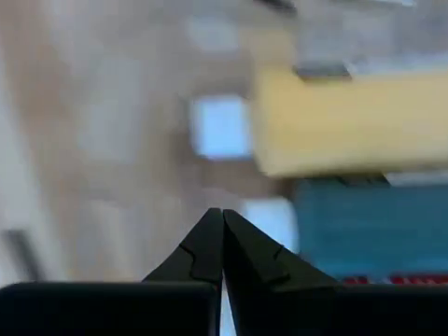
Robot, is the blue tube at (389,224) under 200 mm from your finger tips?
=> yes
